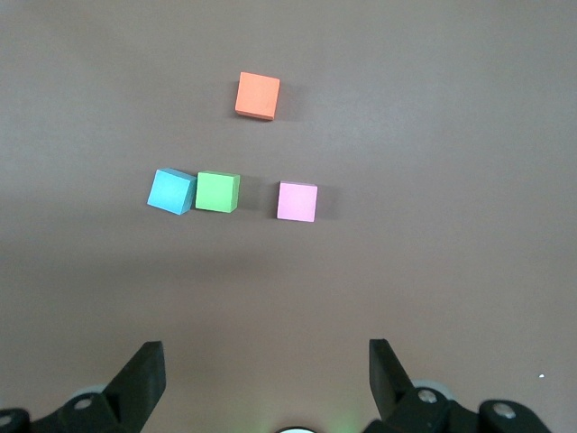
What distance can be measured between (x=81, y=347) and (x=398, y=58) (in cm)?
80.8

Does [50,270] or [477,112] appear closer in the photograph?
[477,112]

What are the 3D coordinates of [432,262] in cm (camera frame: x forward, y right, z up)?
(65.6, 26.7, -8.3)

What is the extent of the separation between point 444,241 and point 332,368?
0.331 metres

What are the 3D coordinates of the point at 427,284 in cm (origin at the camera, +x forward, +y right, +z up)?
(66.4, 26.2, -12.7)

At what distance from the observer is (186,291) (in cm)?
66.9

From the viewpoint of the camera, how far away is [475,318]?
0.675m

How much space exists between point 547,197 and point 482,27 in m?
0.323

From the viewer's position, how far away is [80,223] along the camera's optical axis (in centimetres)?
64.7

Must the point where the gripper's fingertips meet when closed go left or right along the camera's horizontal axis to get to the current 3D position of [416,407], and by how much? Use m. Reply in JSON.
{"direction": "right", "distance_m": 0.047}

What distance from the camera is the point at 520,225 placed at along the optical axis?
0.642 meters

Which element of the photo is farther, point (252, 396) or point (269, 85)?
point (252, 396)

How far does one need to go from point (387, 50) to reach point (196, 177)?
15.59 inches

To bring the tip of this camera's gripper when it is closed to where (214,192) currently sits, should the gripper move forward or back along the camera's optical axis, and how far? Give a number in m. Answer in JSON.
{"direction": "forward", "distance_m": 0.411}

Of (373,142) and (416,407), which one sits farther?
(373,142)

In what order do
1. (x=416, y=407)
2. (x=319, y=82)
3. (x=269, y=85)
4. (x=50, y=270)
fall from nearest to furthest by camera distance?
(x=416, y=407)
(x=269, y=85)
(x=319, y=82)
(x=50, y=270)

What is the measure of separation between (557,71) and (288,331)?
66.8cm

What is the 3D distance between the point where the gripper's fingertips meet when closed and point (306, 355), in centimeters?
56.9

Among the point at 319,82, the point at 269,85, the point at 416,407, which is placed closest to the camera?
the point at 416,407

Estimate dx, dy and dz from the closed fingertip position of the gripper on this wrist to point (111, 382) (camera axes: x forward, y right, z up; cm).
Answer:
(-4.8, -4.9, 0.5)

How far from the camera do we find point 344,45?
23.34 inches

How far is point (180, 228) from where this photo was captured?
0.648 meters

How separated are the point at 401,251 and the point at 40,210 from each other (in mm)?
678

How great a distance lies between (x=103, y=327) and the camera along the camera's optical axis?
68.1 centimetres

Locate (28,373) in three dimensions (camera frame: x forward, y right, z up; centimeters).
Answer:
(69.5, -52.7, -31.1)

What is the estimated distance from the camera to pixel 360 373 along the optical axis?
27.39 inches

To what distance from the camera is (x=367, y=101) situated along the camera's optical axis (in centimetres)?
60.8
